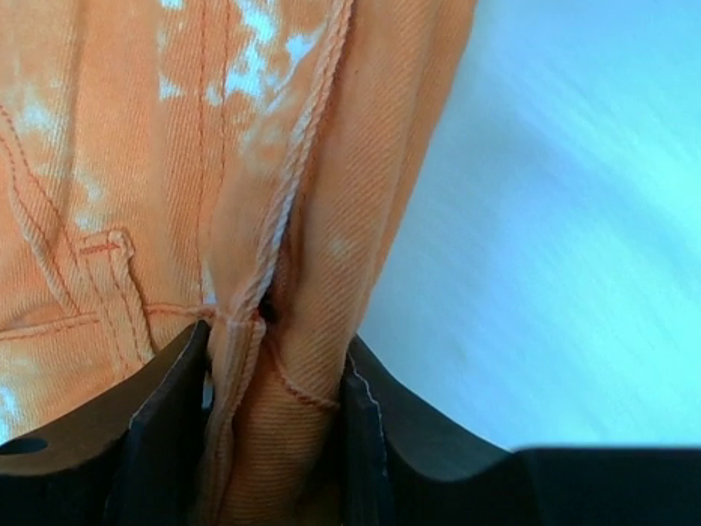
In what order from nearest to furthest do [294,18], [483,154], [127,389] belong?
1. [127,389]
2. [294,18]
3. [483,154]

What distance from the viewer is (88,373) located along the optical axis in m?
0.145

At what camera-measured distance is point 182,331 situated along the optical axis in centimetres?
14.6

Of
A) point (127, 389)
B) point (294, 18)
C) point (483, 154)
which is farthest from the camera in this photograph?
point (483, 154)

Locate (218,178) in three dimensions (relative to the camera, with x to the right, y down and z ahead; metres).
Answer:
(-0.031, -0.020, 0.135)

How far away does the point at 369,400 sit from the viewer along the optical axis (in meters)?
0.096

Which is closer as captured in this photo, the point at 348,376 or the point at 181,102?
the point at 348,376

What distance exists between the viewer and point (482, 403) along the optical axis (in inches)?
5.92

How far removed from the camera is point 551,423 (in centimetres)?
14.7

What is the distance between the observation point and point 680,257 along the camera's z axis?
0.137 meters

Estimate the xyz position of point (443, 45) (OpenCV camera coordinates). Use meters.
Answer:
(0.018, -0.043, 0.120)

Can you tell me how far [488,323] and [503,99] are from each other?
0.053 metres

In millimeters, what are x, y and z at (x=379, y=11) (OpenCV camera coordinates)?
(5, -46, 108)

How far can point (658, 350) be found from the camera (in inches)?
5.53

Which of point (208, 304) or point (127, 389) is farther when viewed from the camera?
point (208, 304)

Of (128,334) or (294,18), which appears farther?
(128,334)

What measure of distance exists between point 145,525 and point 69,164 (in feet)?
0.309

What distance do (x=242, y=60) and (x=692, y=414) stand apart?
5.12 inches

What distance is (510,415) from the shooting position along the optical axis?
14.9 cm

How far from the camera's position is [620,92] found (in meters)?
0.135

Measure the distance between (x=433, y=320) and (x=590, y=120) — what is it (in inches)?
2.29

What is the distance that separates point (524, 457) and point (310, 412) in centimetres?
8.0
